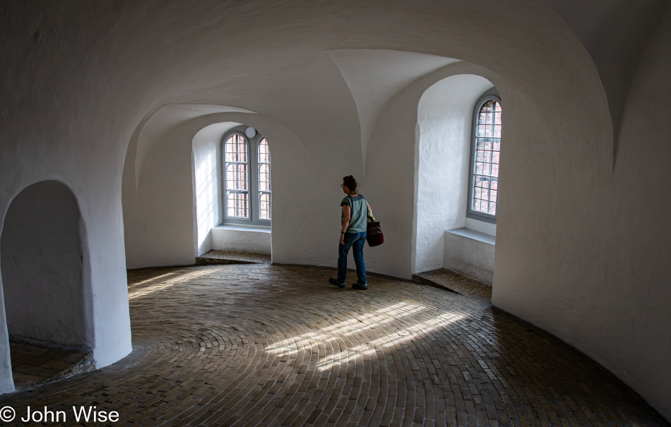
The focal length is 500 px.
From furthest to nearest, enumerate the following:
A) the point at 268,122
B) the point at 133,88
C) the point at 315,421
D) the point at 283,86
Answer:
the point at 268,122 → the point at 283,86 → the point at 133,88 → the point at 315,421

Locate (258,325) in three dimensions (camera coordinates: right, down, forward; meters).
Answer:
(-1.03, 1.49, 6.61)

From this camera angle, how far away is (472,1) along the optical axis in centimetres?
416

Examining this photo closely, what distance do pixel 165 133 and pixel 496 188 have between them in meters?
7.04

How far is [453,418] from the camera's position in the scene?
4141mm

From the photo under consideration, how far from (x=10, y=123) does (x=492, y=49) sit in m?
4.48

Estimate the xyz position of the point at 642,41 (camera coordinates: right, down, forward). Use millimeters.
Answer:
(2689, -1510, 4355)

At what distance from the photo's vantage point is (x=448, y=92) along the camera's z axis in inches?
335

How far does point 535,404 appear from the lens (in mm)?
4426

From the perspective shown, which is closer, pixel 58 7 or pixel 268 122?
pixel 58 7

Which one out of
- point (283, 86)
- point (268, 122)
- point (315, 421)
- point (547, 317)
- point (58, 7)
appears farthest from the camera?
point (268, 122)

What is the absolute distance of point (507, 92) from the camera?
6.80 m

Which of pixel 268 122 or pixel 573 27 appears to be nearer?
pixel 573 27

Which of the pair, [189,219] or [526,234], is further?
[189,219]

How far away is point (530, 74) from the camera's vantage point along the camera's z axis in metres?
5.42

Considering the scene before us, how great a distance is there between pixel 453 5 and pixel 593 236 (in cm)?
293

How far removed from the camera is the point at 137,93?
5.07m

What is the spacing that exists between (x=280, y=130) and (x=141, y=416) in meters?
7.17

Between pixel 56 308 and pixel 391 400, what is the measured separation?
3352 millimetres

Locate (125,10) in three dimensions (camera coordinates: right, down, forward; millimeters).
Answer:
(-1544, -1490, 3652)

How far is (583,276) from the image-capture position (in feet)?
18.4

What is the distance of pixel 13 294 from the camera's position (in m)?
4.96

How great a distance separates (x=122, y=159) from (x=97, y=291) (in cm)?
144
